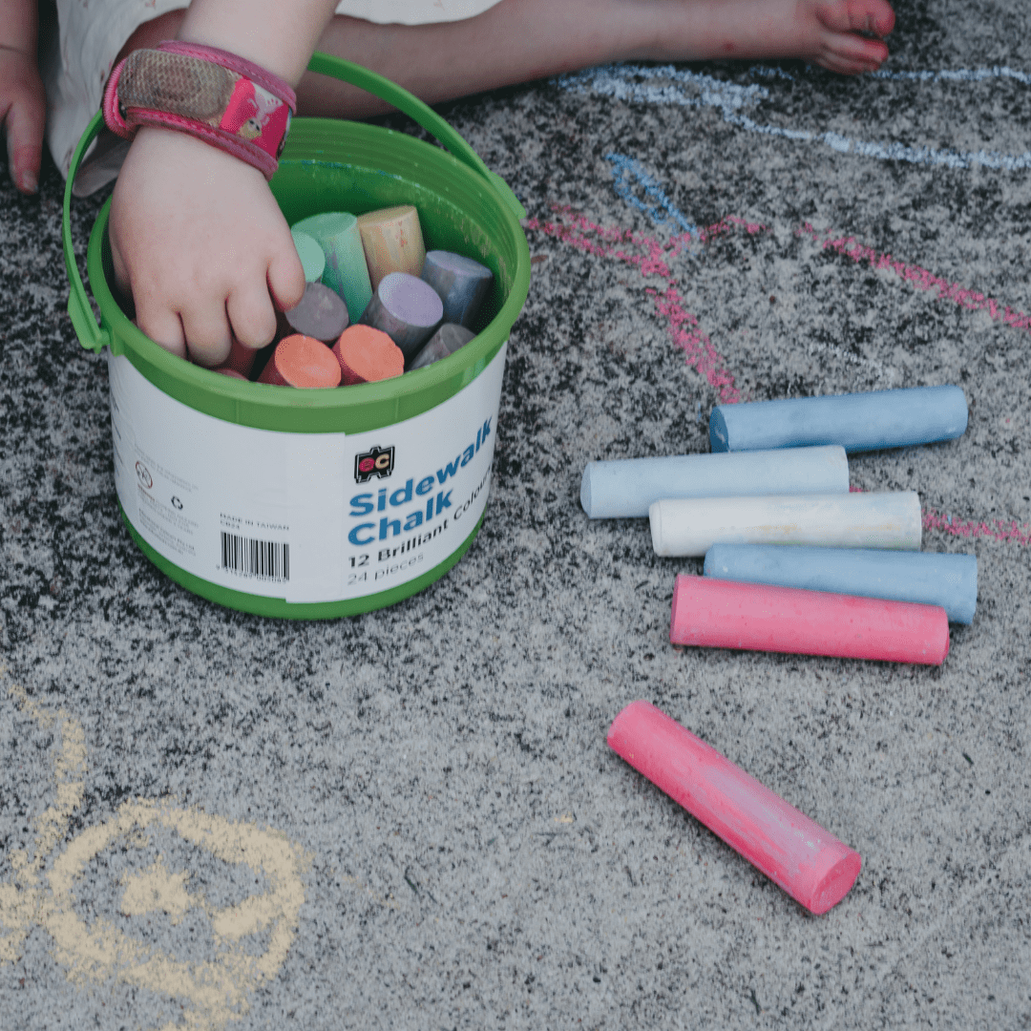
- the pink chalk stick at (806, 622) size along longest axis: 102 millimeters.
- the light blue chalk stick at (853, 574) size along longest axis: 103 millimeters.
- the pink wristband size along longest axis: 61 millimeters.
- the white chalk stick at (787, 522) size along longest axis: 103 millimeters.
